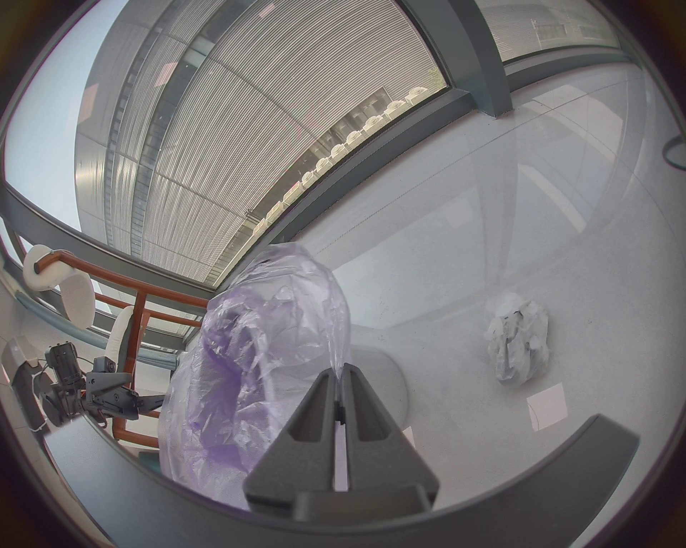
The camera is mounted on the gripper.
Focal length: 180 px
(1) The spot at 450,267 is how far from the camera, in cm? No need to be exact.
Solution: About 26 centimeters
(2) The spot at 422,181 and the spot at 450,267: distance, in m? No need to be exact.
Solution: About 0.20 meters
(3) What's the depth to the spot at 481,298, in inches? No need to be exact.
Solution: About 9 inches
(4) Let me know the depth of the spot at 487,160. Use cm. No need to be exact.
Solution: About 26 centimeters
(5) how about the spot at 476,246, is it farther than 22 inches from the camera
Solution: No
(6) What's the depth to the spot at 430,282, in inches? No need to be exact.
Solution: About 11 inches
